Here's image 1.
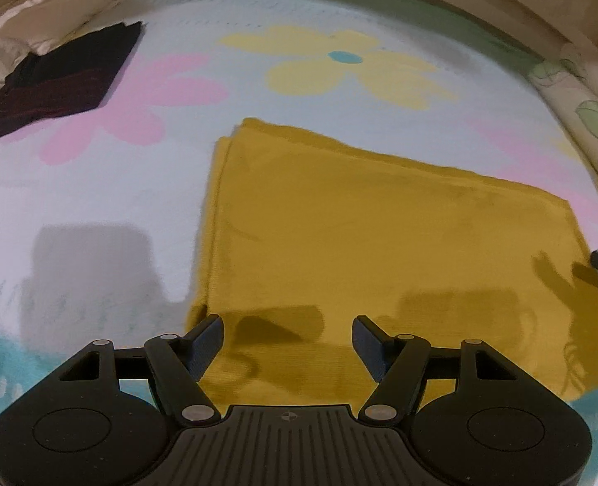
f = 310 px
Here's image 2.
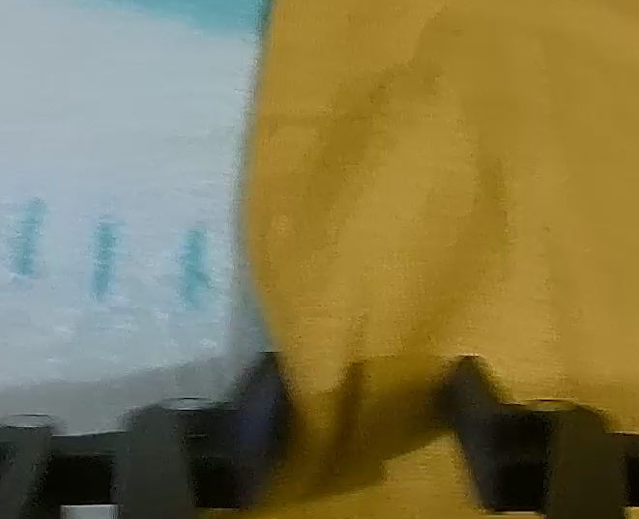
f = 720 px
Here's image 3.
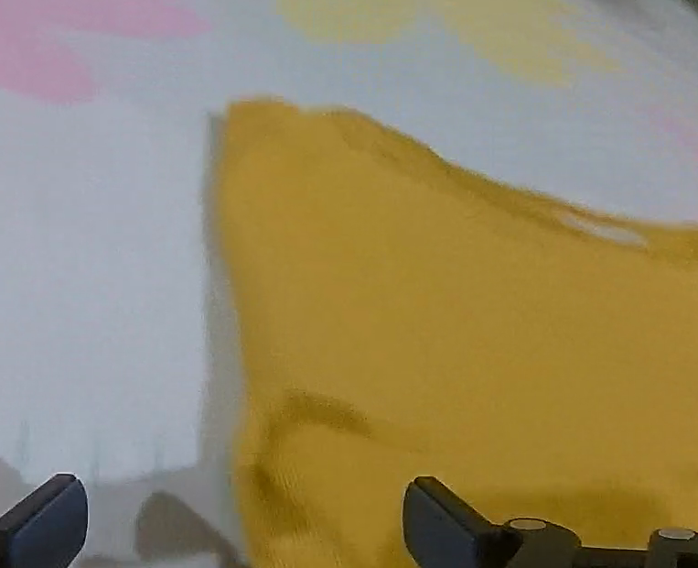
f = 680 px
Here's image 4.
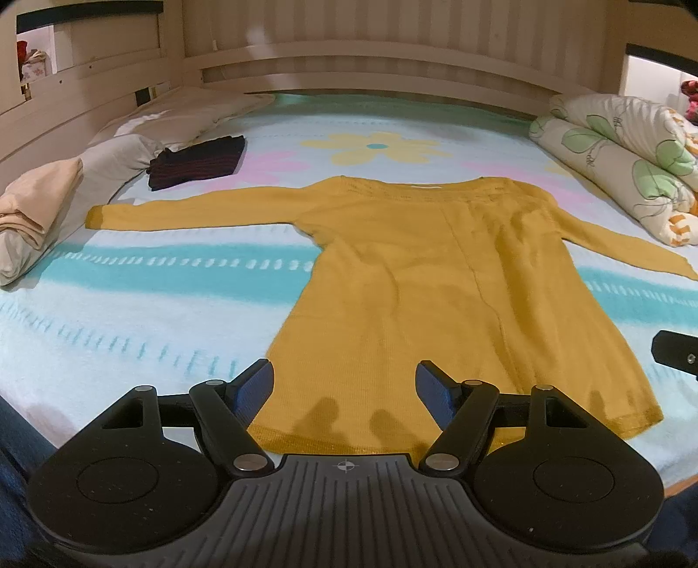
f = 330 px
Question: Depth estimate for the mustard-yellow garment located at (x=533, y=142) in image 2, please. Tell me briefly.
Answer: 206 millimeters.

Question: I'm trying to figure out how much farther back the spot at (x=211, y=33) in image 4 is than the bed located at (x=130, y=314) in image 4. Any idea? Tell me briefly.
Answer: About 609 millimeters further away.

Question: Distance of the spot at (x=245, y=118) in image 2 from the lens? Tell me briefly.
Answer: About 178 millimeters from the camera.

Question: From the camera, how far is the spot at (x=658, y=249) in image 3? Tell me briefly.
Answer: Estimated at 323 millimeters.

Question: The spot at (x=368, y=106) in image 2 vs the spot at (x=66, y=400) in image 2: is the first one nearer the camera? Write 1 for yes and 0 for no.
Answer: 0

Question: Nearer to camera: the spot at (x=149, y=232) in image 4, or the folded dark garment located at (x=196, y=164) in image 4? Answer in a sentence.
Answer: The nearer one is the spot at (x=149, y=232) in image 4.

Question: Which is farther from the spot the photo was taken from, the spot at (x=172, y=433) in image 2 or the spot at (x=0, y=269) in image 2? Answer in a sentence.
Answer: The more distant is the spot at (x=0, y=269) in image 2.

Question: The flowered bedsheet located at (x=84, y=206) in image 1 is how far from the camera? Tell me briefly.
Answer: Maybe 202 millimeters.

